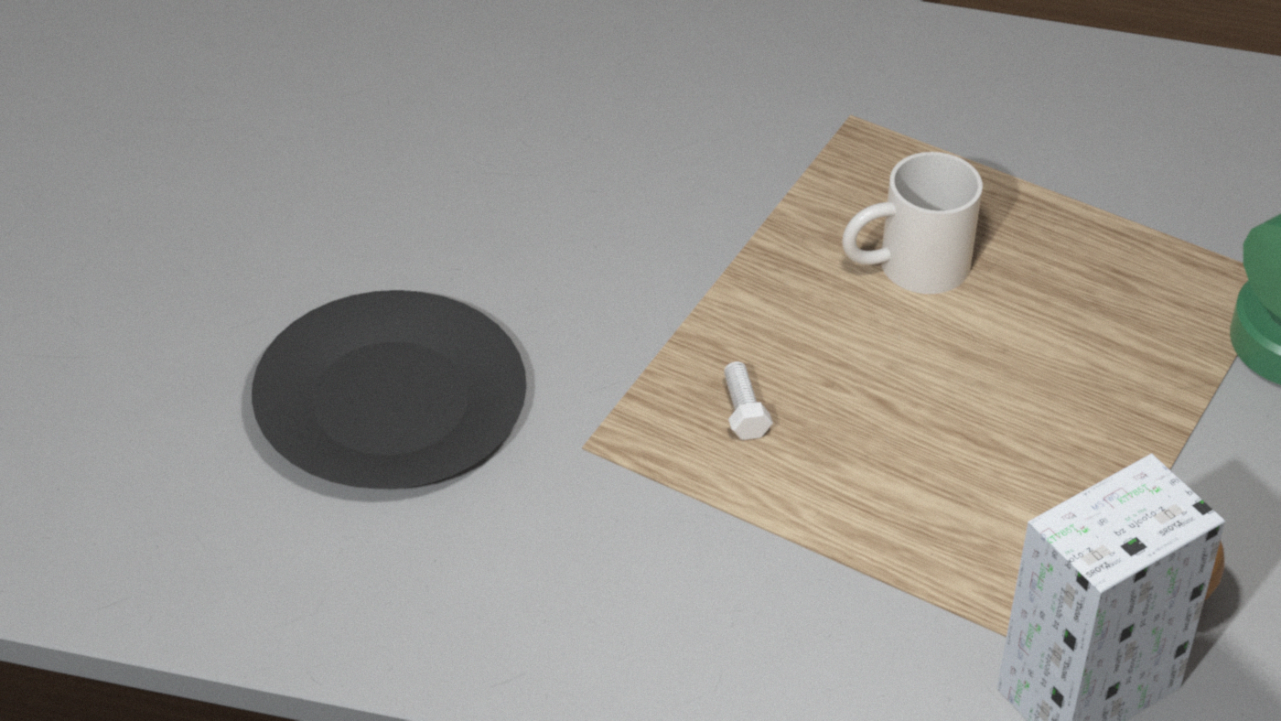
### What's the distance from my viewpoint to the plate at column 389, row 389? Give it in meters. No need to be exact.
1.8m

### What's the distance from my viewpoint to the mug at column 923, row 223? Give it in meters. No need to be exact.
1.8m

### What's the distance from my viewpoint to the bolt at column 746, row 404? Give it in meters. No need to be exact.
1.8m

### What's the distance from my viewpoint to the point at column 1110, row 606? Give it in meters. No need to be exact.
1.5m

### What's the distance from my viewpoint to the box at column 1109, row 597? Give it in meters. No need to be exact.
1.5m

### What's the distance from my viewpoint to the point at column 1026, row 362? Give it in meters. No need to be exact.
1.8m

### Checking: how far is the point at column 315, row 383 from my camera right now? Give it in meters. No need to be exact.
1.8m

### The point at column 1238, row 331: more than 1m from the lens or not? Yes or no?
yes

